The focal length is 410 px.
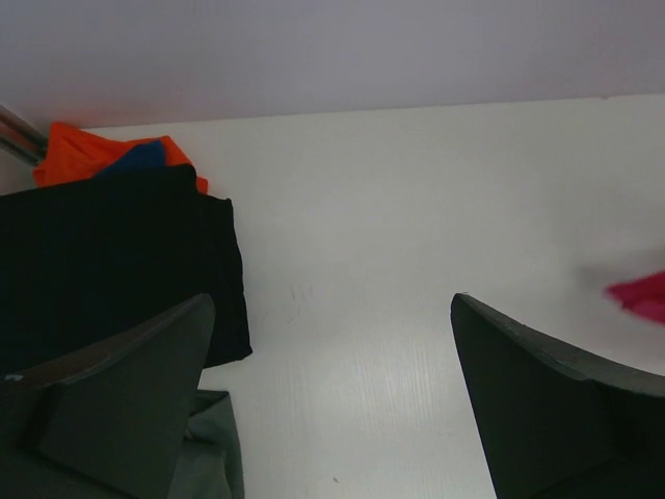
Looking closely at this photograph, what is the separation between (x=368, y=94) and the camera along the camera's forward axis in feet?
1.59

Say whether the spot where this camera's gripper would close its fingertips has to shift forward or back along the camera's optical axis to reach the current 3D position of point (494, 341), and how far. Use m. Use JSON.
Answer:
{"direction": "back", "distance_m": 0.040}

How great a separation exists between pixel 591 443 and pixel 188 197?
396 millimetres

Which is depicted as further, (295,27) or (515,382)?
(295,27)

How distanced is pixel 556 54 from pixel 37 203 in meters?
0.56

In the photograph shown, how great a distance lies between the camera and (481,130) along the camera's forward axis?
52.3 centimetres

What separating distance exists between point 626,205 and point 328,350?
16.36 inches

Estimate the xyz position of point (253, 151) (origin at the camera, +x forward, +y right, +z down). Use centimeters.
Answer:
(50.5, -10.1, -13.0)

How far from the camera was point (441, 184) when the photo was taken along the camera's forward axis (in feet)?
1.66

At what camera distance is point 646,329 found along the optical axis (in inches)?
18.86

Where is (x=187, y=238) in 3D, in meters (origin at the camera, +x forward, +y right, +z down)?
(0.405, -0.146, -0.017)

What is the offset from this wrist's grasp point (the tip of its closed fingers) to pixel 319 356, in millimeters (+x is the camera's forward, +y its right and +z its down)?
(310, -15, 96)

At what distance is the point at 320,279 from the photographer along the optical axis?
1.565ft

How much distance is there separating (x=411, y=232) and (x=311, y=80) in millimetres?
208

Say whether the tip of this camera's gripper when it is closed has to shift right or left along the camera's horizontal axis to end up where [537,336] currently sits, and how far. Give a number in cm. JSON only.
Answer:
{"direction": "right", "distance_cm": 5.2}

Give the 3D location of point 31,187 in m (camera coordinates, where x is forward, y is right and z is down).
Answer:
(0.494, -0.372, -0.084)

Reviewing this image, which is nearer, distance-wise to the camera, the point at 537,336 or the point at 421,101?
the point at 537,336

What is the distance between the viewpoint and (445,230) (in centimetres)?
49.4

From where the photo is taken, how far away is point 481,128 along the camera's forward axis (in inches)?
20.60

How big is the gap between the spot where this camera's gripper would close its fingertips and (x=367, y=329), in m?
0.33

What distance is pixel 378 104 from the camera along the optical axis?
51.1 cm

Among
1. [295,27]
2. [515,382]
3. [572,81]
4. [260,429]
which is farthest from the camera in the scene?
[572,81]

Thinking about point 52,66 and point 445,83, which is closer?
point 52,66

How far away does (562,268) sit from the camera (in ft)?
1.61

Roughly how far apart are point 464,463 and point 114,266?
421 mm

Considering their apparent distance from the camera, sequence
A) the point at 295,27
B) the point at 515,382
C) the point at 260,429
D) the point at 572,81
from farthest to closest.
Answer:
the point at 572,81 > the point at 260,429 > the point at 295,27 > the point at 515,382

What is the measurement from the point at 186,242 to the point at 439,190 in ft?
0.99
